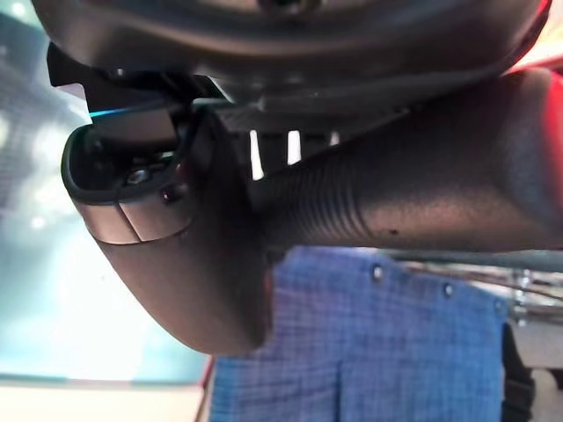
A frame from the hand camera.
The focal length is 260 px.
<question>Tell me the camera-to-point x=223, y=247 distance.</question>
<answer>7.3 centimeters</answer>
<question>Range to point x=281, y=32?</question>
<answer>4.3 centimeters</answer>
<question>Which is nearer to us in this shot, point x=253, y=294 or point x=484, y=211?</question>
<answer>point x=484, y=211</answer>
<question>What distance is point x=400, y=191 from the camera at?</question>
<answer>6.2 centimeters</answer>
